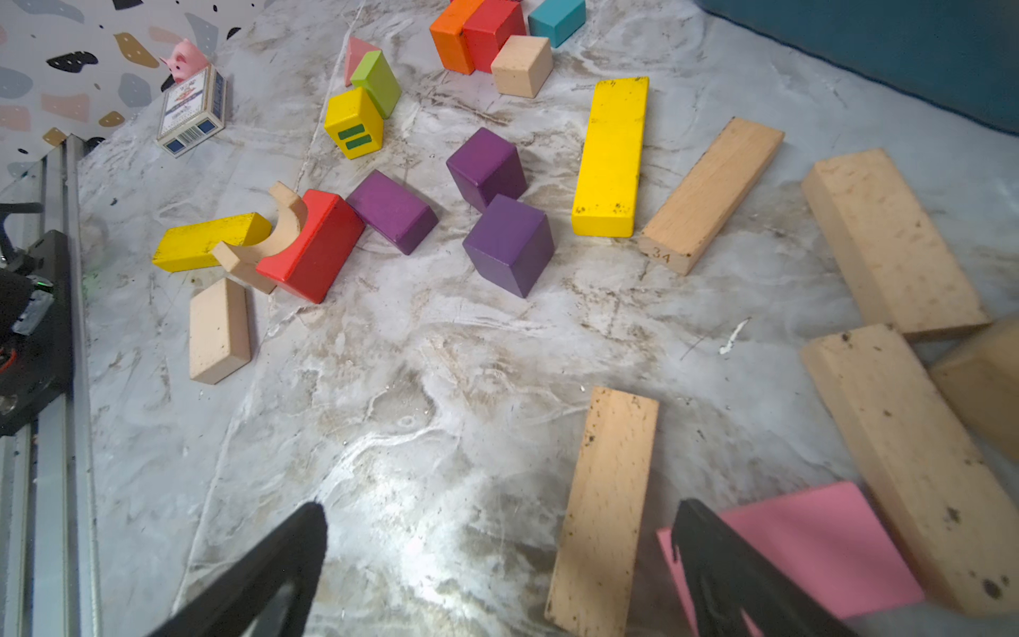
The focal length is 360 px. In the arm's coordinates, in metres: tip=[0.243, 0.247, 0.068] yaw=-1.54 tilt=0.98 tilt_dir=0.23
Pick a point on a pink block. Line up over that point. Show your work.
Pink block: pixel (805, 545)
Going straight down, the gripper lands at: (540, 520)
Error right in the picture ~ 0.081 m
Error up in the picture ~ -0.004 m
Picture right, in the arm's axes = (cos(yaw), sin(yaw)) = (cos(-1.54), sin(-1.54)) = (0.031, -1.000)
Picture up, in the arm's axes = (-sin(yaw), cos(yaw)) = (1.000, 0.031)
Move = error right * picture right + error up * picture up = 0.081 * (0.031, -1.000) + (-0.004) * (1.000, 0.031) = (-0.001, -0.081) m
Goal = tip + move = (0.243, 0.247) + (-0.001, -0.081) = (0.242, 0.166) m
Length of the move = sqrt((-0.001)**2 + (-0.081)**2) = 0.081 m
Lined up already (within 0.02 m)? 0.081 >= 0.02, so no
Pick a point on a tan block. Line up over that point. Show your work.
Tan block: pixel (606, 497)
Going straight down, the gripper lands at: (540, 520)
Error right in the picture ~ 0.026 m
Error up in the picture ~ 0.007 m
Picture right, in the arm's axes = (cos(yaw), sin(yaw)) = (cos(-1.54), sin(-1.54)) = (0.031, -1.000)
Picture up, in the arm's axes = (-sin(yaw), cos(yaw)) = (1.000, 0.031)
Move = error right * picture right + error up * picture up = 0.026 * (0.031, -1.000) + 0.007 * (1.000, 0.031) = (0.008, -0.026) m
Goal = tip + move = (0.243, 0.247) + (0.008, -0.026) = (0.251, 0.221) m
Length of the move = sqrt(0.008**2 + (-0.026)**2) = 0.027 m
Lined up already (within 0.02 m)? 0.027 >= 0.02, so no
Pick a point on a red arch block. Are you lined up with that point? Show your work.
Red arch block: pixel (314, 248)
Going straight down, the gripper lands at: (540, 520)
Error right in the picture ~ -0.123 m
Error up in the picture ~ 0.129 m
Picture right, in the arm's axes = (cos(yaw), sin(yaw)) = (cos(-1.54), sin(-1.54)) = (0.031, -1.000)
Picture up, in the arm's axes = (-sin(yaw), cos(yaw)) = (1.000, 0.031)
Move = error right * picture right + error up * picture up = -0.123 * (0.031, -1.000) + 0.129 * (1.000, 0.031) = (0.125, 0.127) m
Goal = tip + move = (0.243, 0.247) + (0.125, 0.127) = (0.368, 0.374) m
Length of the move = sqrt(0.125**2 + 0.127**2) = 0.178 m
Lined up (within 0.02 m)? 0.178 >= 0.02, so no
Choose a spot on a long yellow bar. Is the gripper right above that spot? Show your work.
Long yellow bar: pixel (609, 160)
Going straight down, the gripper lands at: (540, 520)
Error right in the picture ~ 0.045 m
Error up in the picture ~ 0.151 m
Picture right, in the arm's axes = (cos(yaw), sin(yaw)) = (cos(-1.54), sin(-1.54)) = (0.031, -1.000)
Picture up, in the arm's axes = (-sin(yaw), cos(yaw)) = (1.000, 0.031)
Move = error right * picture right + error up * picture up = 0.045 * (0.031, -1.000) + 0.151 * (1.000, 0.031) = (0.152, -0.040) m
Goal = tip + move = (0.243, 0.247) + (0.152, -0.040) = (0.395, 0.207) m
Length of the move = sqrt(0.152**2 + (-0.040)**2) = 0.157 m
Lined up (within 0.02 m)? 0.157 >= 0.02, so no
